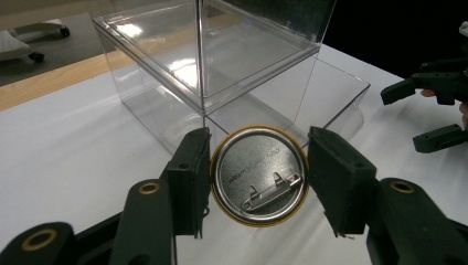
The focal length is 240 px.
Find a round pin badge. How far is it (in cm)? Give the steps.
Pixel: (259, 176)
Opposite edges: (258, 126), (262, 225)
Size in pixels = sqrt((262 - 258)**2 + (225 - 126)**2) = 99 px
True size ~ 4.1 cm
Depth = focal length * true size / size in pixels = 240 * 4.1 / 99 = 9.9 cm
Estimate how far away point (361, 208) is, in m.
0.073
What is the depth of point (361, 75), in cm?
42.3
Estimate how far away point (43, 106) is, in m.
0.321
